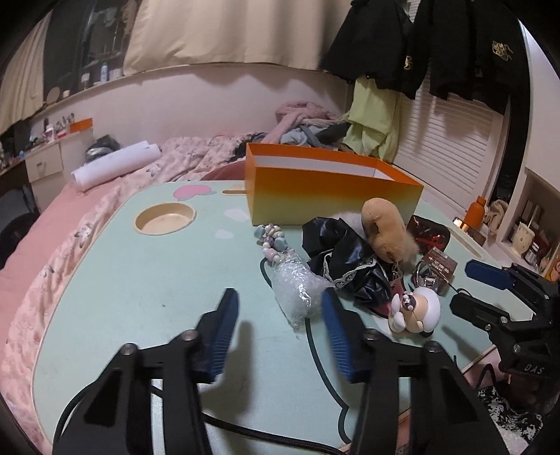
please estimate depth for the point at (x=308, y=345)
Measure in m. 0.123 m.
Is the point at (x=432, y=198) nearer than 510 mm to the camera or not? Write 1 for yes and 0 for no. 0
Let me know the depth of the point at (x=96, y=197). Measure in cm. 65.0 cm.
